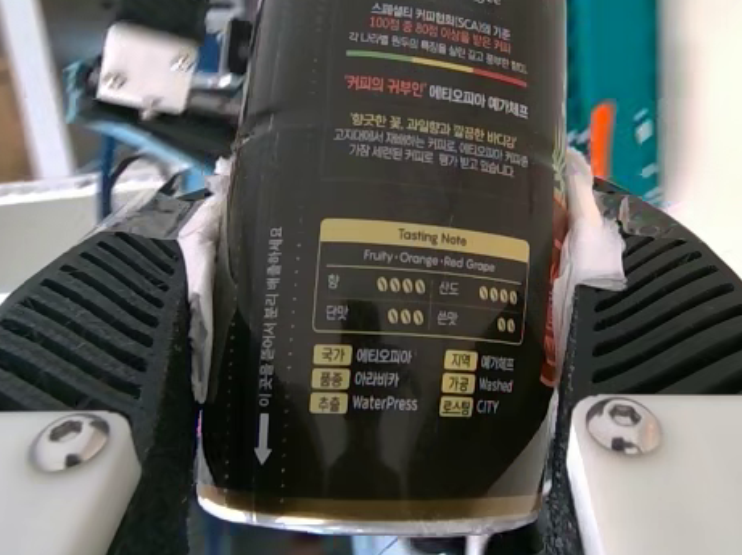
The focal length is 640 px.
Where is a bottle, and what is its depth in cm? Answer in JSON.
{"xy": [377, 402], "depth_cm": 8.6}
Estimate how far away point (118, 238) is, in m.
0.094
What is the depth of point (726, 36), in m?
0.426
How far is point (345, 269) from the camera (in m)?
0.088
